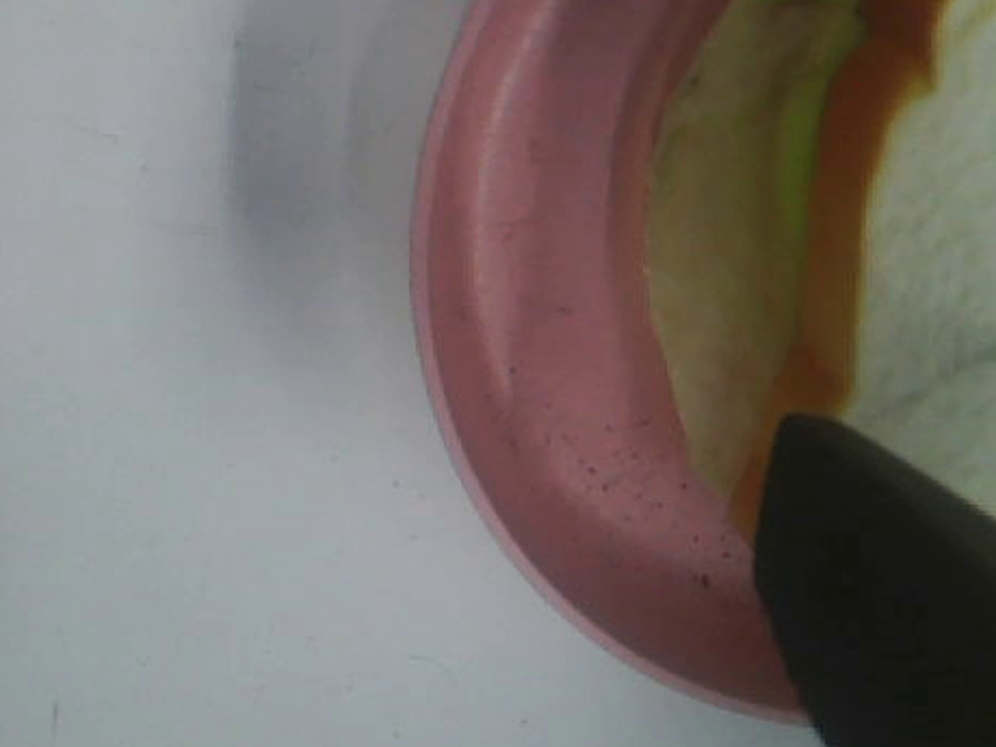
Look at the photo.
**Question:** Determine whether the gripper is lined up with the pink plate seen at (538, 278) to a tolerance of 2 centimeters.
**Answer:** No.

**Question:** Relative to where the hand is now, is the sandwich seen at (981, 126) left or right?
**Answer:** The lateral correction needed for the sandwich seen at (981, 126) is to the right.

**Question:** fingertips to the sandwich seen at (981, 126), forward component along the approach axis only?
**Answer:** In the pointing direction, the distance still to close between the jaws and the sandwich seen at (981, 126) is 6.8 centimeters.

